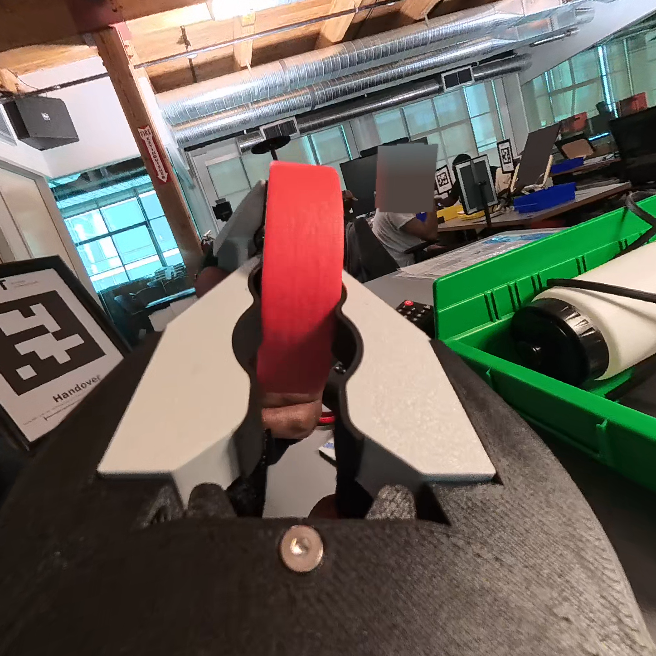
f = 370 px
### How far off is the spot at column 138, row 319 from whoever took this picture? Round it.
4.3 m.

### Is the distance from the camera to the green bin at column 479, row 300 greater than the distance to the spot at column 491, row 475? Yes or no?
Yes

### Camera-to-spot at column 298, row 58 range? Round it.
Roughly 4.0 m from the viewpoint.

